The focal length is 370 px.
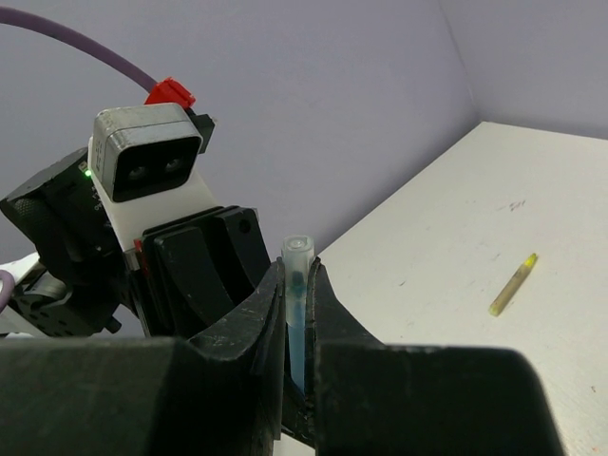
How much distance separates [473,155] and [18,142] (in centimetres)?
78.3

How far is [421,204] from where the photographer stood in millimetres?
718

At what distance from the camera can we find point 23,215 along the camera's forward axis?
21.1 centimetres

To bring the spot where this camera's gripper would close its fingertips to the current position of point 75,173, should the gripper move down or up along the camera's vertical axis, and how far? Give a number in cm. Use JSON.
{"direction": "up", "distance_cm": 5.0}

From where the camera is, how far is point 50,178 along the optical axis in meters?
0.214

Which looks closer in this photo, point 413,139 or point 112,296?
point 112,296

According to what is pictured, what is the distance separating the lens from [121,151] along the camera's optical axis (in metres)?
0.157

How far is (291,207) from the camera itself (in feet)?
2.473

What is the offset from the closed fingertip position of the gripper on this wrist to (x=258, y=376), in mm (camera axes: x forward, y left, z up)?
(-90, 3, -6)

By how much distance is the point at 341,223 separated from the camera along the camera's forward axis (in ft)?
2.649

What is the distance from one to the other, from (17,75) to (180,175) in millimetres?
520

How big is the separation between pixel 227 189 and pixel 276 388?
25.09 inches

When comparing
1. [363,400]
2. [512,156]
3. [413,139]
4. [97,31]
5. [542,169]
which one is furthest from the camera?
[413,139]

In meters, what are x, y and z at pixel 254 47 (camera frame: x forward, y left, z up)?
(0.629, 0.097, 0.301)

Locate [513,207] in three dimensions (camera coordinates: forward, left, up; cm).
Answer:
(58.4, -31.7, 2.9)

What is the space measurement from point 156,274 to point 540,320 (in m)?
0.439

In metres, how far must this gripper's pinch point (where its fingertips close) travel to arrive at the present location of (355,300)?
0.500

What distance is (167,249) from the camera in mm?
177

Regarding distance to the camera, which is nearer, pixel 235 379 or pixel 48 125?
pixel 235 379

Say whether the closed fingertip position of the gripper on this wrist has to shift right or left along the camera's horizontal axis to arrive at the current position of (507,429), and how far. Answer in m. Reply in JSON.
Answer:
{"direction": "right", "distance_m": 0.021}

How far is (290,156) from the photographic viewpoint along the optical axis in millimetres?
717

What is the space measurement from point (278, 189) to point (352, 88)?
0.240m

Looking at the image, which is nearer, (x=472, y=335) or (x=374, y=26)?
(x=472, y=335)

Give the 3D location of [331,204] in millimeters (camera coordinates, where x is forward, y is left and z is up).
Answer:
(784, -41, 44)

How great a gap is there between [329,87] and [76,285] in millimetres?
563

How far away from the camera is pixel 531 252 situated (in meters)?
0.510

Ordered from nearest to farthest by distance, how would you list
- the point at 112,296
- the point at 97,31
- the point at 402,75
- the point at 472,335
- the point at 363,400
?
the point at 363,400 < the point at 112,296 < the point at 472,335 < the point at 97,31 < the point at 402,75
